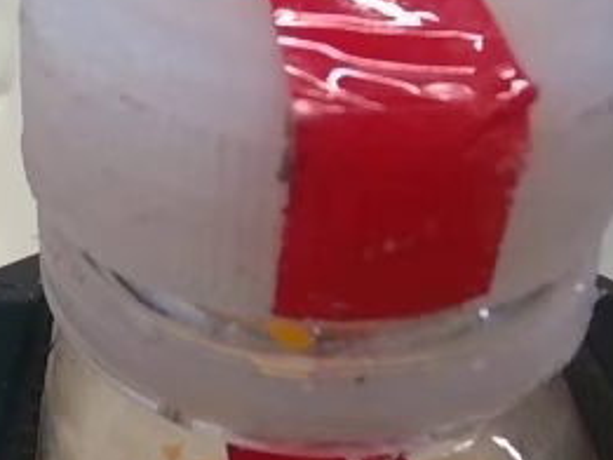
camera to pixel x=322, y=57 distance pls
(Unit: centimetres) Tell me briefly.
5.5 cm.
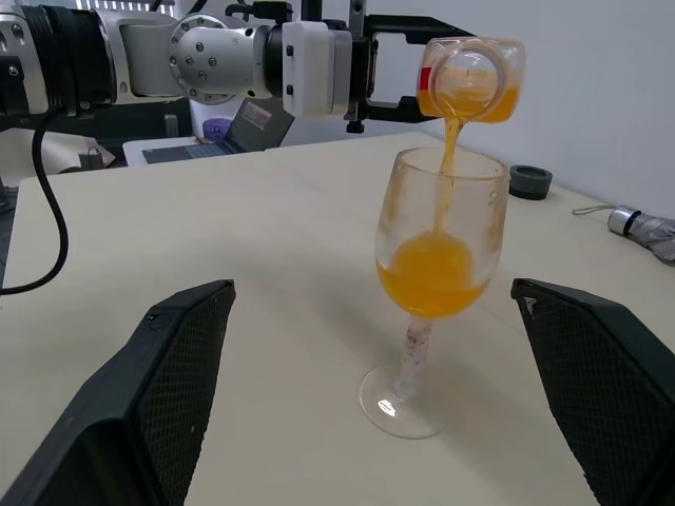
camera to pixel x=495, y=211 distance pls
(Unit: centimetres) Tell me briefly.
20.3 cm.
